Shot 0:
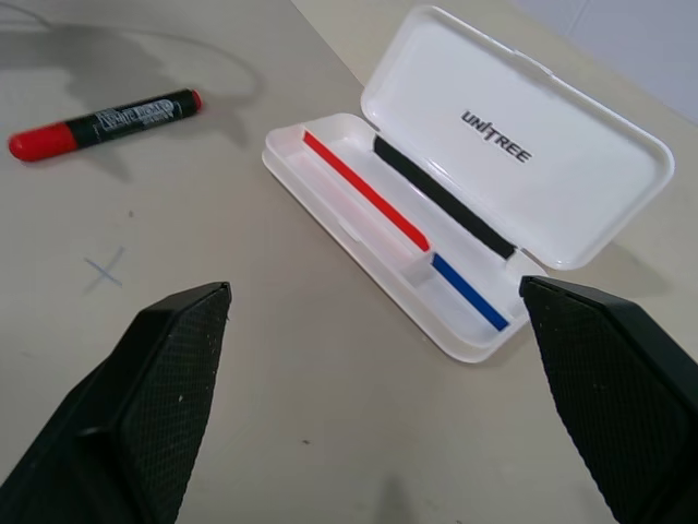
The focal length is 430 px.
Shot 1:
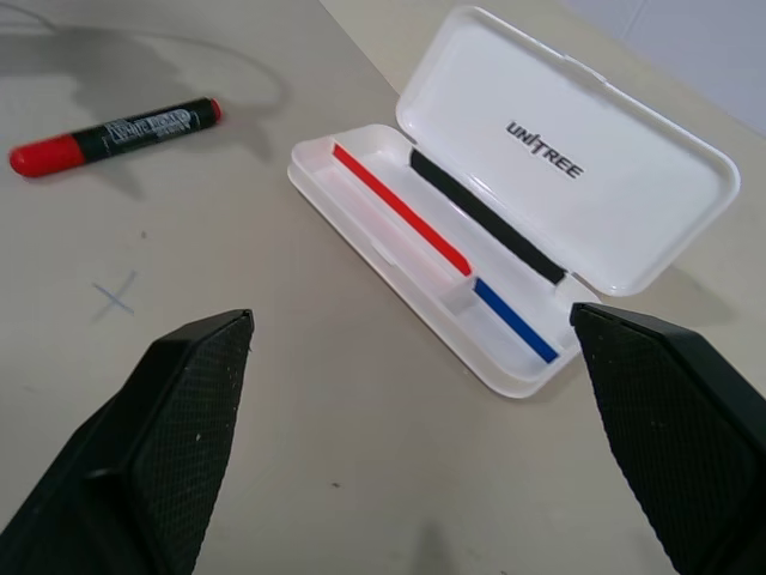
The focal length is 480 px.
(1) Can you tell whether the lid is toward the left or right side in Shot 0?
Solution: right
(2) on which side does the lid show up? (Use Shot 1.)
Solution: right
